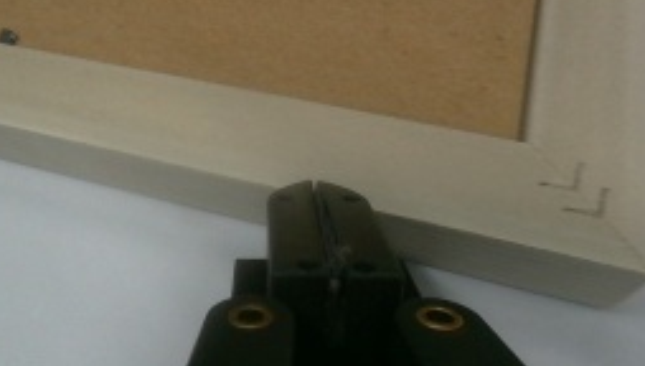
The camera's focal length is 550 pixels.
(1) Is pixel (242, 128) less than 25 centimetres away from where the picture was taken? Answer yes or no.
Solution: Yes.
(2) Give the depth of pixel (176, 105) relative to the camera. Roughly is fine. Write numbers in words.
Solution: Fourteen centimetres.
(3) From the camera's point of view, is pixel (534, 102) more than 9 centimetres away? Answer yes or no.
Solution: Yes.
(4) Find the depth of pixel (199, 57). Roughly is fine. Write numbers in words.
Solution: Eighteen centimetres.
